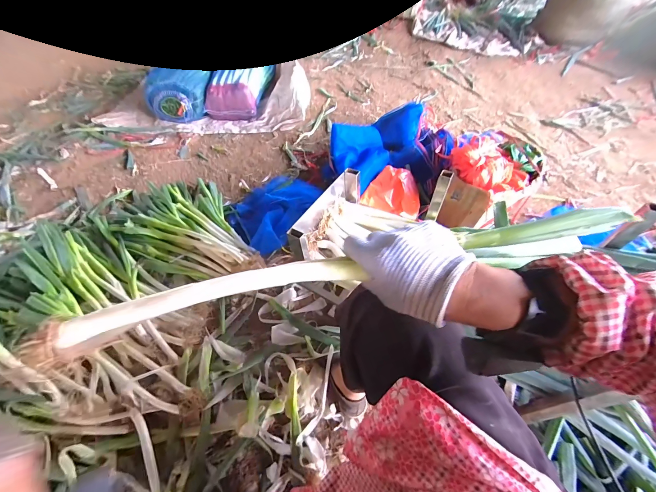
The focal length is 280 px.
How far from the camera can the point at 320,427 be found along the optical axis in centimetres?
70.8

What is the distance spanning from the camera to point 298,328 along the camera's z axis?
2.798 feet

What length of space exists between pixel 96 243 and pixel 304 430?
38.07 inches

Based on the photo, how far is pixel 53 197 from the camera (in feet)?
4.220

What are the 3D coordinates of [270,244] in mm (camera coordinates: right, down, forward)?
(-213, -6, 1023)

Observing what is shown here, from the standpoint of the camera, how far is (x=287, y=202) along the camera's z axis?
3.644 ft

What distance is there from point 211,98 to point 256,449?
1.651 meters

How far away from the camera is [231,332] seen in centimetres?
86.4

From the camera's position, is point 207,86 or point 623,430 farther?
point 207,86

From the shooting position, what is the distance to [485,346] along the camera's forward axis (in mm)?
249

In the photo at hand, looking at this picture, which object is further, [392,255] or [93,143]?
[93,143]

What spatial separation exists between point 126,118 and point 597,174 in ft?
8.329

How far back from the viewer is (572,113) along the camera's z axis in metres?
1.625

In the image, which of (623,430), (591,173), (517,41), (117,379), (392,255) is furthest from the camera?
(517,41)

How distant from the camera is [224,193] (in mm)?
1268

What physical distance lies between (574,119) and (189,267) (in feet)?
7.049

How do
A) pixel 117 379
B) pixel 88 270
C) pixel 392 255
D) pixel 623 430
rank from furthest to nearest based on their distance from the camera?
pixel 88 270 > pixel 117 379 > pixel 623 430 > pixel 392 255

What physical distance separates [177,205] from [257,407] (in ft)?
2.765

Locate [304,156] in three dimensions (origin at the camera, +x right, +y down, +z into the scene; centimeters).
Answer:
(-11.9, -45.1, 139.6)

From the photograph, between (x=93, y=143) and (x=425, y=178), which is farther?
(x=93, y=143)

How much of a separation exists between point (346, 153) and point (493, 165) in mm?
553

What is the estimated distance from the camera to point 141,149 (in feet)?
4.861

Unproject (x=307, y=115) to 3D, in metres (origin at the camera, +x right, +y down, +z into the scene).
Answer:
(-0.122, -0.779, 1.657)
